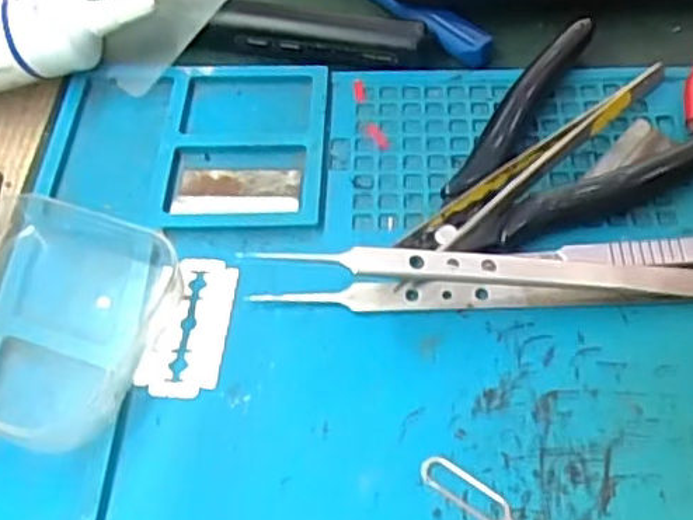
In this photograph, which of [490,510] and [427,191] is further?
[427,191]

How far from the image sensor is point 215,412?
22.4cm

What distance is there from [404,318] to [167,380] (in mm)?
66

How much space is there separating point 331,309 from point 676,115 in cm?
13.7

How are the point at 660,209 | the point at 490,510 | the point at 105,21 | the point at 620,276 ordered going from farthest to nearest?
the point at 105,21 → the point at 660,209 → the point at 620,276 → the point at 490,510

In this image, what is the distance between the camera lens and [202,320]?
0.785ft

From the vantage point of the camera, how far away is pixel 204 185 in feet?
0.88

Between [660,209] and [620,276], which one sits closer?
[620,276]

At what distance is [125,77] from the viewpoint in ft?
0.95

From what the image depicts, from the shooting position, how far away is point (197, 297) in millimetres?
243

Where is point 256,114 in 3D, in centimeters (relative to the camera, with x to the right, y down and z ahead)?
(-3.0, -5.0, 28.0)

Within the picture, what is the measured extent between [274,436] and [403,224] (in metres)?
0.07

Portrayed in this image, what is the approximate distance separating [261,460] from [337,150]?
106 millimetres

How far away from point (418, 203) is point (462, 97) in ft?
0.16

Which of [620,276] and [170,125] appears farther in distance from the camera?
[170,125]

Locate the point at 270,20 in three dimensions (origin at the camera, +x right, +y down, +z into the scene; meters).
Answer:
(-0.027, -0.086, 0.292)

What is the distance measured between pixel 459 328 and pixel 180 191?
0.330 ft

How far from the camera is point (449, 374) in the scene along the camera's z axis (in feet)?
0.74

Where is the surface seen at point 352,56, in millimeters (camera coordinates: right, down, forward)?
(2, -73, 288)

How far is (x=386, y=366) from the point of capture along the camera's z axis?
0.745 feet

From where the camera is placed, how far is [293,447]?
21.7 centimetres

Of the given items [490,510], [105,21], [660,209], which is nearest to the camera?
[490,510]

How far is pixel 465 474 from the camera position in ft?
0.68
